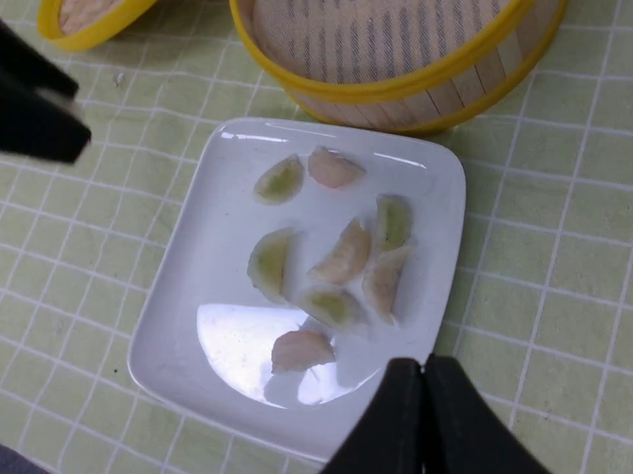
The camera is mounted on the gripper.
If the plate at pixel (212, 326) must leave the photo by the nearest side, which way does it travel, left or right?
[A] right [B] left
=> [B] left
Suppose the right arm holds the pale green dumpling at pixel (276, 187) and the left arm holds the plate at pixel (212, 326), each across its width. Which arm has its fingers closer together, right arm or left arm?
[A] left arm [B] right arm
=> [B] right arm
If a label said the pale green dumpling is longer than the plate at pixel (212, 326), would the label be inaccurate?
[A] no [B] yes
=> [B] yes
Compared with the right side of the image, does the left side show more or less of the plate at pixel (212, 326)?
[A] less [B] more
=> [B] more
